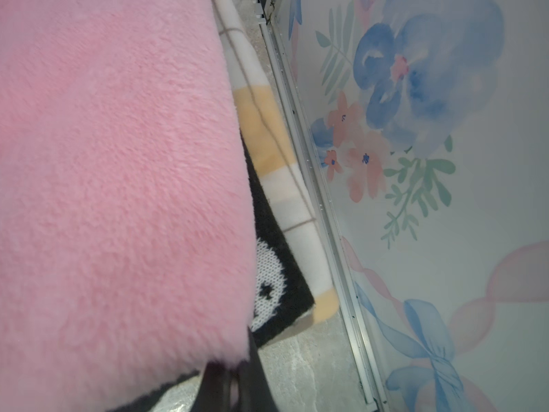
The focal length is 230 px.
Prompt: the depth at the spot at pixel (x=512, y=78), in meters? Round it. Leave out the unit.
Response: 0.18

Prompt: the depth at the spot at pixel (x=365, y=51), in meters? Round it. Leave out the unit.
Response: 0.28

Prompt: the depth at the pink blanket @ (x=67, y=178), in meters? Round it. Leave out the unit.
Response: 0.07

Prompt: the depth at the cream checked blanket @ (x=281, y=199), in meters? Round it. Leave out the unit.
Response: 0.24

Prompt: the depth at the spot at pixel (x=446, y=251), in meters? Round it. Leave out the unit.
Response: 0.24

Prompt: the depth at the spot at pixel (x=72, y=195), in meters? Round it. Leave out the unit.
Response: 0.07

